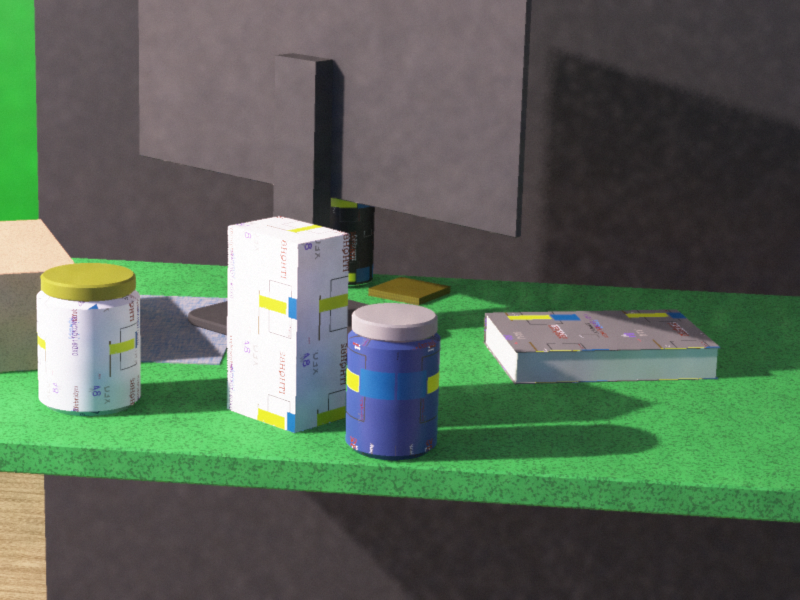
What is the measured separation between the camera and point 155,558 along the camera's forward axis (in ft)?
8.348

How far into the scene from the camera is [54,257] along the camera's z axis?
183.0 centimetres

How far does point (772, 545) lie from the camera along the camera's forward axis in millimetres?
2453

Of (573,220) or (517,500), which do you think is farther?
(573,220)

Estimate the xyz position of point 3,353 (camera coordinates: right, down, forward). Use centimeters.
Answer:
(-37.0, 5.0, 178.6)

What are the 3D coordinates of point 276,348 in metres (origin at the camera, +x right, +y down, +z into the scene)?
(-0.106, 0.042, 1.648)

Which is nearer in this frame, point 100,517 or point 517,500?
point 517,500

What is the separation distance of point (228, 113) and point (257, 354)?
403 millimetres

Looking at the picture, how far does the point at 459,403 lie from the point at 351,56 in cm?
36.3

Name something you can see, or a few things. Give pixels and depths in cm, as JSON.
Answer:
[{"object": "monitor", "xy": [343, 105], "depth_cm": 187.6}, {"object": "tile", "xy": [409, 291], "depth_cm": 209.2}]

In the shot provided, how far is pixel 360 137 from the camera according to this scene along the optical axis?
73.57 inches

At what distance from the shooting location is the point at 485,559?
2.498m

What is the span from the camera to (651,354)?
1.823 meters

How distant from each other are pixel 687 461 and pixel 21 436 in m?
0.564

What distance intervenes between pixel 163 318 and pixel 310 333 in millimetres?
383

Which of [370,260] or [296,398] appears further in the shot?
[370,260]

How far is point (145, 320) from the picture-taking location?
6.480ft

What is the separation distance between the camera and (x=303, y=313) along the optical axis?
1.629 metres
